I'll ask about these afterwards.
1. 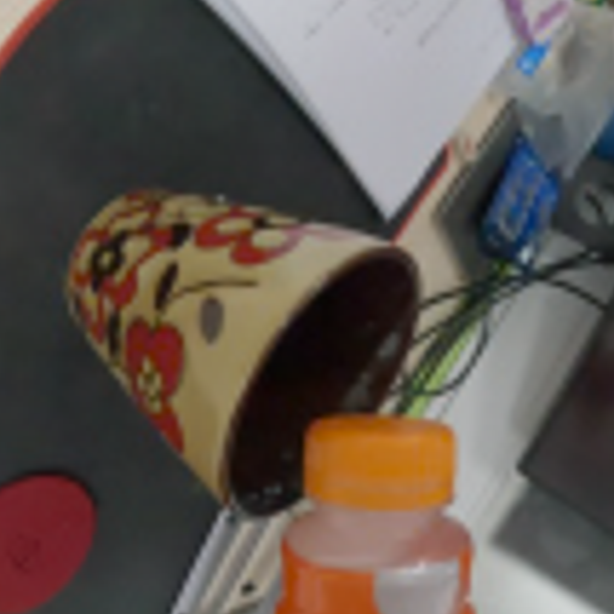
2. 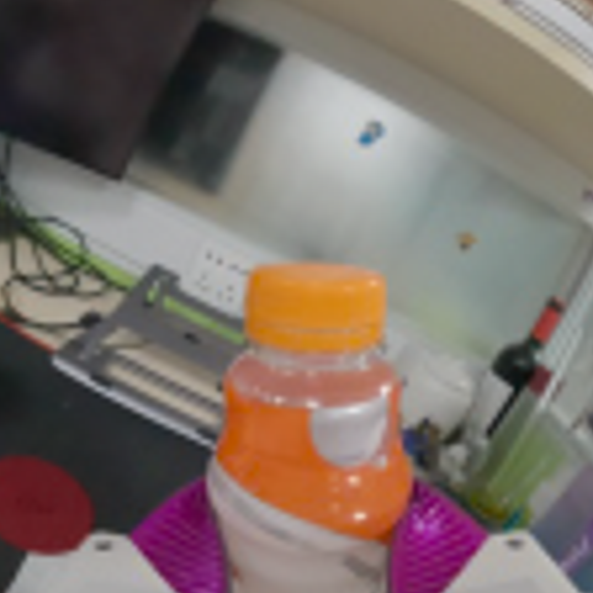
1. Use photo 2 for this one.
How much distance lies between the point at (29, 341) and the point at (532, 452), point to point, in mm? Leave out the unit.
569
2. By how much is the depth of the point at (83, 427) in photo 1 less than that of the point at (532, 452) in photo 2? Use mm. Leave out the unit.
262
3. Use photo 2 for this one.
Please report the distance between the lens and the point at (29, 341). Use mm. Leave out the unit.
422
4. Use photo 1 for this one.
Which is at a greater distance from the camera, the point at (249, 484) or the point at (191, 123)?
point at (191, 123)
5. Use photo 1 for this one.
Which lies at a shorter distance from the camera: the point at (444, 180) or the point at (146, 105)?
point at (146, 105)
